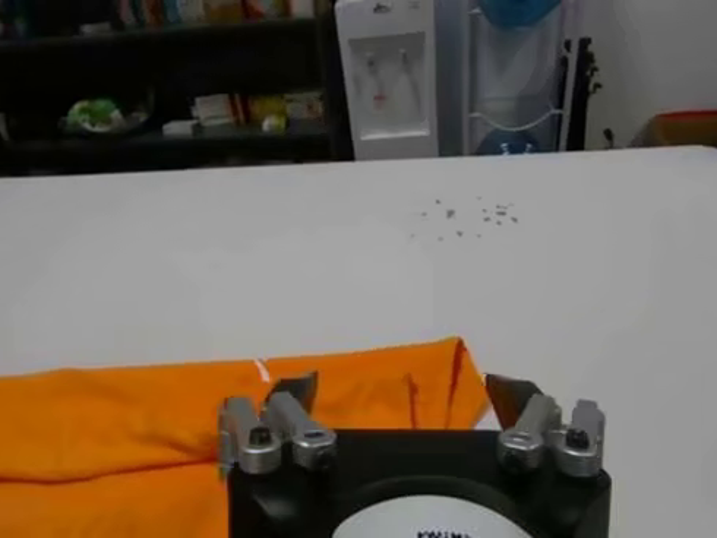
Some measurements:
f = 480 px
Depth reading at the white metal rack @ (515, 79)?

~1864 mm

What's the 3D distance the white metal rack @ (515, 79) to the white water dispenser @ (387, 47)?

~622 mm

